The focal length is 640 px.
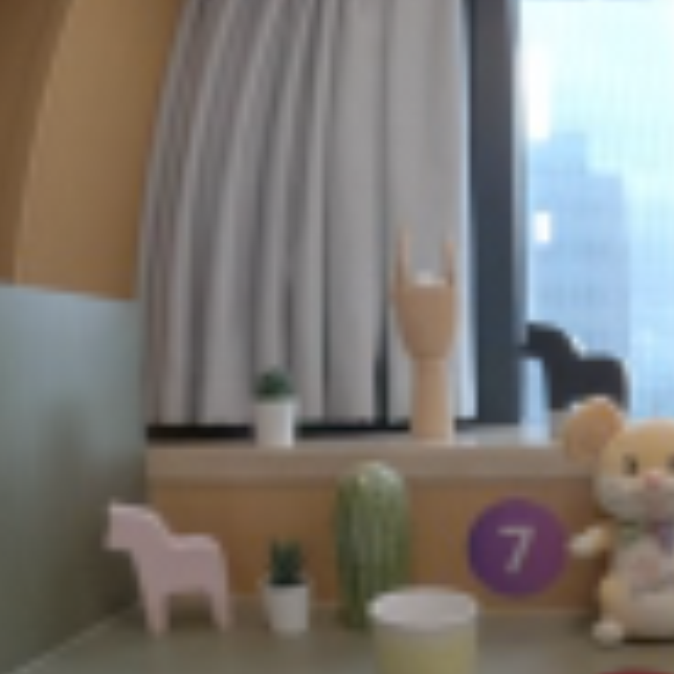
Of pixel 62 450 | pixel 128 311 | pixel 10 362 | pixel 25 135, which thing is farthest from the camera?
pixel 25 135

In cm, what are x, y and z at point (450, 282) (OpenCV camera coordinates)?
(14.9, -7.6, 85.4)

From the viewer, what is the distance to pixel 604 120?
1320 millimetres

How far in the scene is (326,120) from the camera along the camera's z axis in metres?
1.140

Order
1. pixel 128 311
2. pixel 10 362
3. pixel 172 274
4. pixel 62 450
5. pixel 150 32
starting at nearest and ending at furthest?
pixel 10 362 < pixel 62 450 < pixel 128 311 < pixel 172 274 < pixel 150 32

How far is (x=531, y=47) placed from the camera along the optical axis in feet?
4.510

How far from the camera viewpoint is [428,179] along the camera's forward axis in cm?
113.5

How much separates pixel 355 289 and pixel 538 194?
1.756 ft

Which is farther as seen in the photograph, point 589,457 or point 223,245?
point 223,245

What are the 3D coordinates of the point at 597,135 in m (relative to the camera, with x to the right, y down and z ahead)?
(0.552, -0.480, 1.322)

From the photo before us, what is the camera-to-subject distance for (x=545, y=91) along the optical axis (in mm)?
1358

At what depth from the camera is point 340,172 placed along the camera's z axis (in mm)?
1121

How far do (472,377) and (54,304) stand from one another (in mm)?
710

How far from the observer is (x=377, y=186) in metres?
1.121

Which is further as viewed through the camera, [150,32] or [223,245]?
[150,32]

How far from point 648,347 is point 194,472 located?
38.14 inches

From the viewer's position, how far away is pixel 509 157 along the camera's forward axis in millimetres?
1246

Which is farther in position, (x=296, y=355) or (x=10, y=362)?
(x=296, y=355)

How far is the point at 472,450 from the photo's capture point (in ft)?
2.341

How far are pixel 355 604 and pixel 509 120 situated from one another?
100.9 centimetres

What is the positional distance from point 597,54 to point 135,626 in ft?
4.810

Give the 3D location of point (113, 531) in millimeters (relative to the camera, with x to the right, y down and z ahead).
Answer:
(-262, 202, 674)

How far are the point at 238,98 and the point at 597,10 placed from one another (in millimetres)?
879
